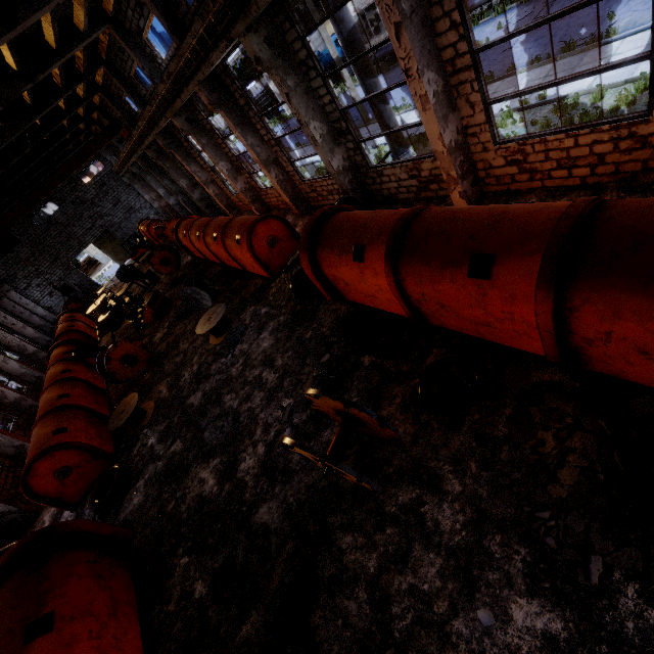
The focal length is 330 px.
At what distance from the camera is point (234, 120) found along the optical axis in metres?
13.3

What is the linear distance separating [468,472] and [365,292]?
15.5ft

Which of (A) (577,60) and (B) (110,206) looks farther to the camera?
(B) (110,206)

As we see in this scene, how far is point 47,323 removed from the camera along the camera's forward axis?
1283 inches

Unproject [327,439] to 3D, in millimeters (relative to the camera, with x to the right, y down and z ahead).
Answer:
(11, 2487, 7203)

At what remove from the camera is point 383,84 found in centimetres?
2469

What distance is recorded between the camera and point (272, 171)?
1471cm

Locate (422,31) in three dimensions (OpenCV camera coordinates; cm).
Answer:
(196, -608, 672)

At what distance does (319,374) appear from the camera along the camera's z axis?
831 cm

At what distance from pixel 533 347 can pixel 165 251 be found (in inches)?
915

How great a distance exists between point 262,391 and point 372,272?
15.7 ft

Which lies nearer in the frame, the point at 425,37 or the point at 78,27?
the point at 425,37

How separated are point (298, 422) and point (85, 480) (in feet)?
29.6

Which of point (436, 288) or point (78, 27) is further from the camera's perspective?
point (78, 27)

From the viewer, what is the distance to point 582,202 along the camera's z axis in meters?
4.53

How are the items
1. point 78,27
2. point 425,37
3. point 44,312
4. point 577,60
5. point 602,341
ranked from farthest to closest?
1. point 44,312
2. point 78,27
3. point 577,60
4. point 425,37
5. point 602,341

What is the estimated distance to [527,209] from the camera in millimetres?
5062

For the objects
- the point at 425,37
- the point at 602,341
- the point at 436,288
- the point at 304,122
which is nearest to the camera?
the point at 602,341

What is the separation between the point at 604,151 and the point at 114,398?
63.9ft

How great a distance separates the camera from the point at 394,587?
192 inches

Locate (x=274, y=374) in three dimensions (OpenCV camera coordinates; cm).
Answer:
(-156, 141, 972)

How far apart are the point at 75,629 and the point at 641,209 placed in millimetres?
11180

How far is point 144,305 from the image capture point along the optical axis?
17953mm
